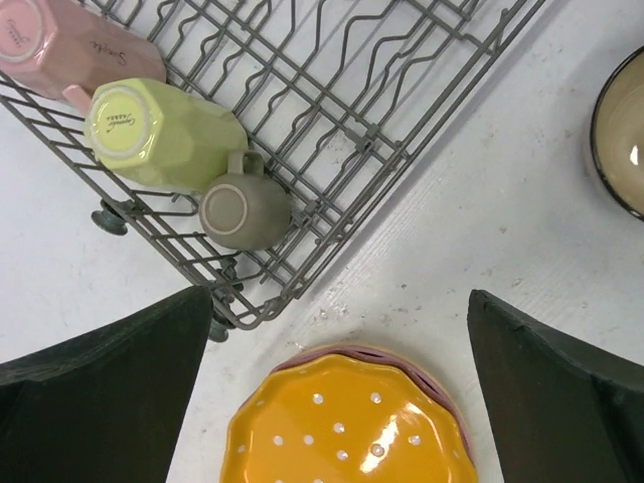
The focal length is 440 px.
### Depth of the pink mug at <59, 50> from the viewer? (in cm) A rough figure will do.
33 centimetres from the camera.

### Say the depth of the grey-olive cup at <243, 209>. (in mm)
Depth: 340 millimetres.

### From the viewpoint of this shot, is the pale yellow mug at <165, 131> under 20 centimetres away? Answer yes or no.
No

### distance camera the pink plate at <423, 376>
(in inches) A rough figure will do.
13 inches or so.

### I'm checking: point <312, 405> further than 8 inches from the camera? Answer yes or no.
Yes

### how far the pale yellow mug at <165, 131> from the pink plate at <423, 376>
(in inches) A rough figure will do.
Approximately 10 inches.

